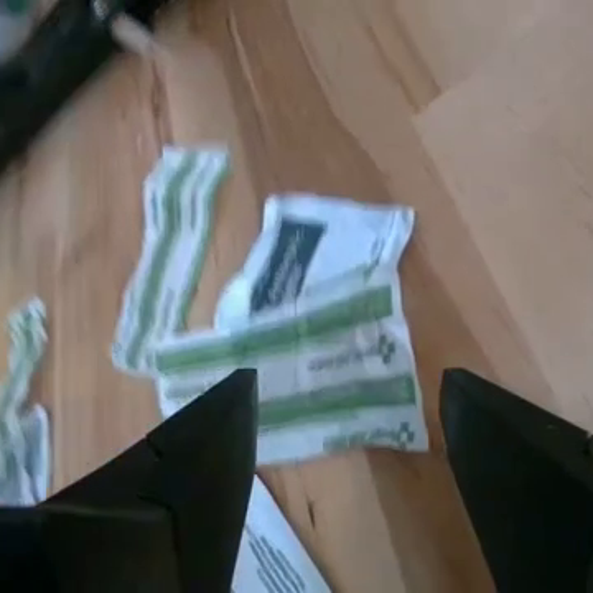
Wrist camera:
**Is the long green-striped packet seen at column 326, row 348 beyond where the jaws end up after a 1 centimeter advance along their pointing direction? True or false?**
true

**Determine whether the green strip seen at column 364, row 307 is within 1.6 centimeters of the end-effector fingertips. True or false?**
false

